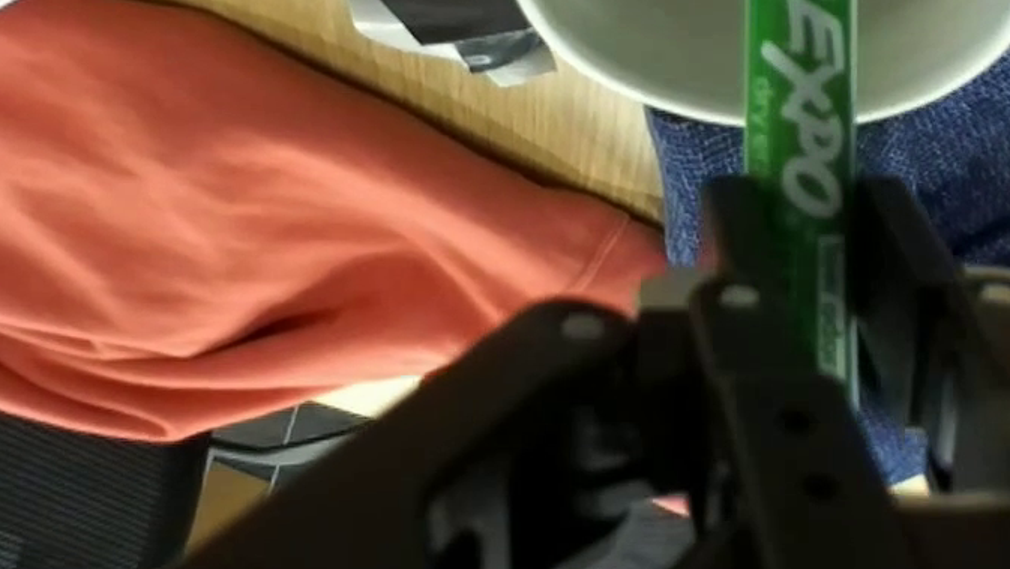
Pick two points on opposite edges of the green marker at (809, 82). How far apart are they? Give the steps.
Actual span ≈ 1.6 cm
Opposite edges: (746, 82), (853, 82)
Span in the image = 853 − 746 = 107 px
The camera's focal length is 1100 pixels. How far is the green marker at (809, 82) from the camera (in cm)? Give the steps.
Depth = focal length × actual span ÷ span in the image = 1100 × 1.6 ÷ 107 = 16.4 cm
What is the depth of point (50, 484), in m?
1.082
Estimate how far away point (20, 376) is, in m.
0.507
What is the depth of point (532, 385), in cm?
10.9
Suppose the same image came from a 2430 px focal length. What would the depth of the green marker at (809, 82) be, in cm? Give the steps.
Depth = focal length × actual span ÷ span in the image = 2430 × 1.6 ÷ 107 = 36.3 cm
